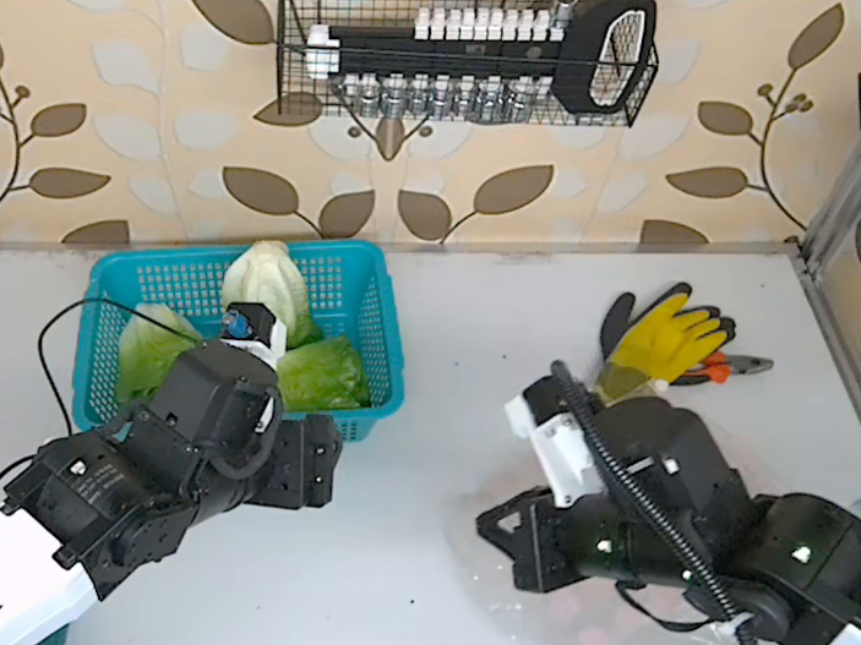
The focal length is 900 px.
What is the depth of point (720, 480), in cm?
53.8
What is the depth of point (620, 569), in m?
0.597
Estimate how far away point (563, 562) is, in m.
0.629
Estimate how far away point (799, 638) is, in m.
0.492
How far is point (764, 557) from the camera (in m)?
0.498
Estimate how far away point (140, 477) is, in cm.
51.1
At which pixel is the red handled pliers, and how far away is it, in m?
(717, 367), 1.078 m
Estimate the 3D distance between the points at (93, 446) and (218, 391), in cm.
8.2
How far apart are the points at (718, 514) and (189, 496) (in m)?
0.314
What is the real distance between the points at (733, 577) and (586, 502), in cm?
13.2
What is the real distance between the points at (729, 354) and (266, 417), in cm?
69.3
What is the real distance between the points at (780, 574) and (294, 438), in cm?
31.6
